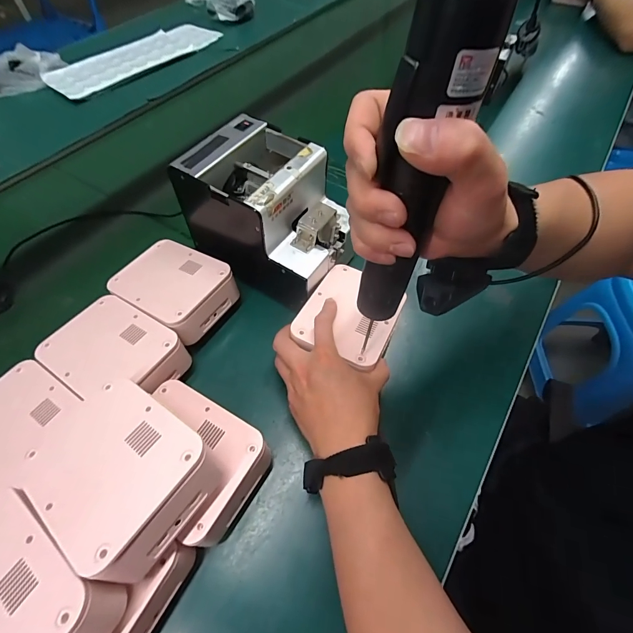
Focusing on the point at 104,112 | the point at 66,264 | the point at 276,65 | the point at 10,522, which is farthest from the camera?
the point at 276,65

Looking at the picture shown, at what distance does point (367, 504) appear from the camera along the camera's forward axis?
263mm

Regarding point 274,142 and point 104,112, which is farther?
point 104,112

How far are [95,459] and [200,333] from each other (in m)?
0.17

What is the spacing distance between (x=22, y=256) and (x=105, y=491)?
1.440 feet

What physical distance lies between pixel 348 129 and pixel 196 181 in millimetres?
226

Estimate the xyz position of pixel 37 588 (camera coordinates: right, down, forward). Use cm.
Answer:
(-16.7, 16.2, 20.8)

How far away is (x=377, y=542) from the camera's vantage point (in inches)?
9.82

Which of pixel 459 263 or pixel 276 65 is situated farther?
pixel 276 65

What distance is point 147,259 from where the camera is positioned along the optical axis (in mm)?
430

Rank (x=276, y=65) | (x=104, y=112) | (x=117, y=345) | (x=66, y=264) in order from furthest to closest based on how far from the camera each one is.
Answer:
(x=276, y=65), (x=104, y=112), (x=66, y=264), (x=117, y=345)

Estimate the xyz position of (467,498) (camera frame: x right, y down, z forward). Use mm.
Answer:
(148, 178, 340)

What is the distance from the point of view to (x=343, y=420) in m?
0.29

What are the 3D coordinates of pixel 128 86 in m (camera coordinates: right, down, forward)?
(-0.417, -0.510, 0.769)

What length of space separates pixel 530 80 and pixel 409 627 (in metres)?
1.08

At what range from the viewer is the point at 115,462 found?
0.25 m

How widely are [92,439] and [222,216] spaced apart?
0.28 m

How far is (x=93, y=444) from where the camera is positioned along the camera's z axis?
263mm

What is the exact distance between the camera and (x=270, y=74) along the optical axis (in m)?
0.95

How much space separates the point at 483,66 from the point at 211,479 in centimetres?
29.5

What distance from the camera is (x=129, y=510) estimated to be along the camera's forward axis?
0.22 metres

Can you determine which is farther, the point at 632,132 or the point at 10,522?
the point at 632,132

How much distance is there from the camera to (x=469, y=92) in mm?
147
